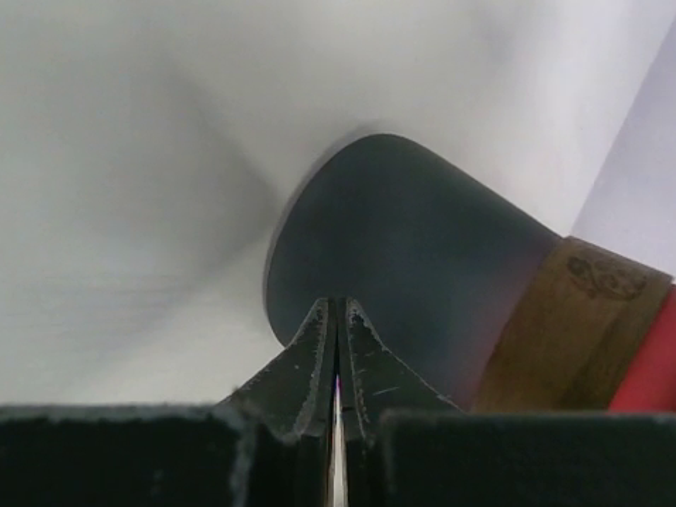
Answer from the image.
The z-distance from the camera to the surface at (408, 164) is 18.0 cm.
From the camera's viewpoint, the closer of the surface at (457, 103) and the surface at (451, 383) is the surface at (451, 383).
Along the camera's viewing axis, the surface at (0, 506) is 3.1 cm out.
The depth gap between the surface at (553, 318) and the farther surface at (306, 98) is 2.2 cm.
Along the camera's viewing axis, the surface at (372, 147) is 18.6 cm out.
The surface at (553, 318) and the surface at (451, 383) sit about 3.2 cm from each other.
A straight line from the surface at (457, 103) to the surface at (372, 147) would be 7.6 cm long.
